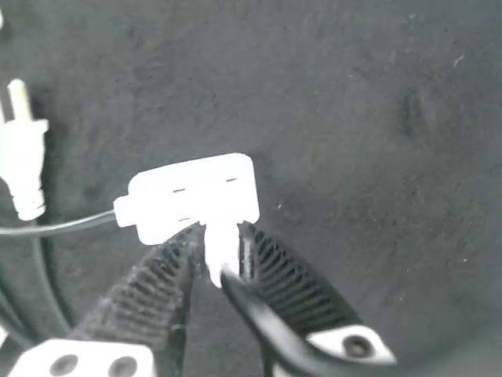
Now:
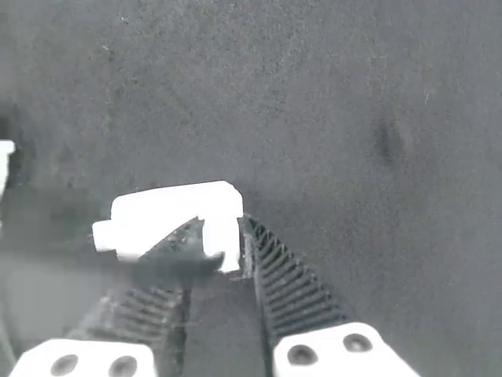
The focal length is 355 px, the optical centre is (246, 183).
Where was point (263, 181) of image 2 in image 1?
[280, 155]
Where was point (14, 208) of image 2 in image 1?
[51, 183]
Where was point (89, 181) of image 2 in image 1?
[117, 157]
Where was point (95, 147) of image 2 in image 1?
[121, 125]
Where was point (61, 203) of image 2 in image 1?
[93, 177]
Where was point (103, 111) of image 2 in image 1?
[127, 90]
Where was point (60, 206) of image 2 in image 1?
[92, 181]
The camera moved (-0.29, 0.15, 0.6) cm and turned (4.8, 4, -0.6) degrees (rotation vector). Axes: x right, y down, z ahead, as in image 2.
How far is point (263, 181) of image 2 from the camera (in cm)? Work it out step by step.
In image 1: (280, 155)
Lens distortion: small
Corrected for the turn = (280, 155) rotated by (-4.8, -4, 0.6) degrees = (255, 185)
Shift in x = 255 - 263 = -8 px, too small to triangulate
Depth ≈ 14.6 cm
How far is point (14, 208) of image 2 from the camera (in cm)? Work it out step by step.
In image 1: (51, 183)
Lens distortion: small
Corrected for the turn = (51, 183) rotated by (-4.8, -4, 0.6) degrees = (17, 211)
Shift in x = 17 - 14 = 3 px, too small to triangulate
Depth ≈ 13.0 cm
